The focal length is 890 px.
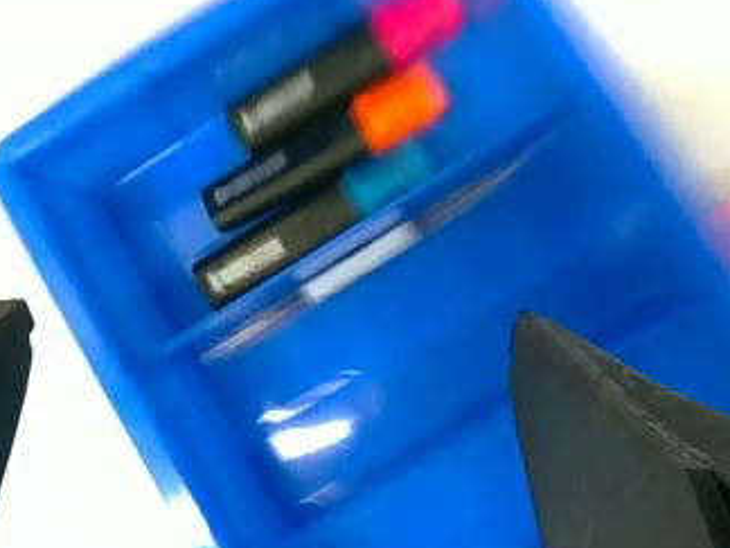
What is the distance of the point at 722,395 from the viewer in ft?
1.16

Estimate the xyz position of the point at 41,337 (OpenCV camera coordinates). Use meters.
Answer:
(-0.146, 0.028, 0.391)

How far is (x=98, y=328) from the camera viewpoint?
1.000 ft

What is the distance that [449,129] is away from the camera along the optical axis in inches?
15.17

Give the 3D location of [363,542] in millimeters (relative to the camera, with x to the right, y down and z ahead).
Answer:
(-1, 112, 376)

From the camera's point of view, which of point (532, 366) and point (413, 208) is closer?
point (532, 366)

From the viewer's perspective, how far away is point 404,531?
37.6 cm

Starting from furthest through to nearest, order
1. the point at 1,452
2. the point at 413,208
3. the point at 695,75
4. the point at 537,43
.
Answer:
the point at 695,75, the point at 413,208, the point at 537,43, the point at 1,452

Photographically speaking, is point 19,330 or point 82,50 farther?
point 82,50

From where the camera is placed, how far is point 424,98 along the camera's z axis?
372 mm

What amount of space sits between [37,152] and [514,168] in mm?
195

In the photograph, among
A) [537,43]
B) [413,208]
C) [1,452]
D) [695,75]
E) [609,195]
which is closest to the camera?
[1,452]

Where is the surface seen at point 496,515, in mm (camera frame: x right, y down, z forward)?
(54, 99, 375)

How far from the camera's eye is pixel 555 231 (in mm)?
381

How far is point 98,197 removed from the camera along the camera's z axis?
0.38 metres

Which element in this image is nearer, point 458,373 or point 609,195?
point 609,195

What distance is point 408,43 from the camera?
375 millimetres

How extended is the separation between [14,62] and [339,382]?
0.698ft

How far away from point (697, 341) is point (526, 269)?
2.84 inches

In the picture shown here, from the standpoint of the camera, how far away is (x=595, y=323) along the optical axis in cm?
37.9

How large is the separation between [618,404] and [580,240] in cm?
28.6

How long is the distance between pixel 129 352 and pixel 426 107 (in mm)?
159

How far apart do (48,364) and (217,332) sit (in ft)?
0.29
